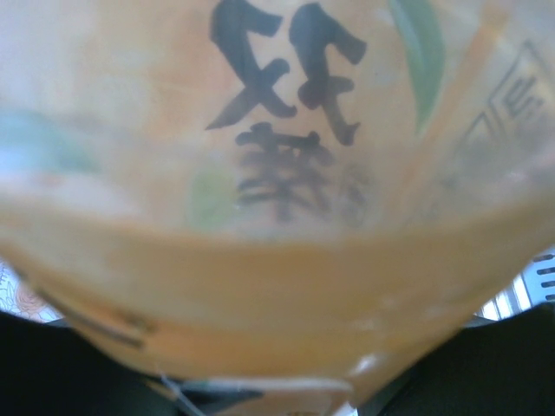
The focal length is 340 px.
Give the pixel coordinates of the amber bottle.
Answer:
(277,287)

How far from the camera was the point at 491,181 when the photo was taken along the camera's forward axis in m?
0.31

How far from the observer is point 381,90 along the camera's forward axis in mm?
327

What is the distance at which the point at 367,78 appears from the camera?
1.081 feet

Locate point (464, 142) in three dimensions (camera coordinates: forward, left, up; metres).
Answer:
(0.318, -0.179, 0.062)

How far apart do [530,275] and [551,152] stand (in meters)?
0.12

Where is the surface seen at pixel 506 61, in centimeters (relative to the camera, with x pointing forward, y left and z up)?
(32.9, -22.8, 14.4)

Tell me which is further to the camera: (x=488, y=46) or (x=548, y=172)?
(x=488, y=46)

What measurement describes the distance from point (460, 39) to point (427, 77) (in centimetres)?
5.4

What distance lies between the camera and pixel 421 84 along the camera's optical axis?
327 mm

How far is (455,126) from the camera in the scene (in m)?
0.32

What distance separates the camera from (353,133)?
323mm

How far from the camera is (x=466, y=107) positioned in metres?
0.32

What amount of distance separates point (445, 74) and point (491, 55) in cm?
5.1

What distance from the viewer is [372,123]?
32.4 cm

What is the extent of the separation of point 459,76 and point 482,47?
40 millimetres
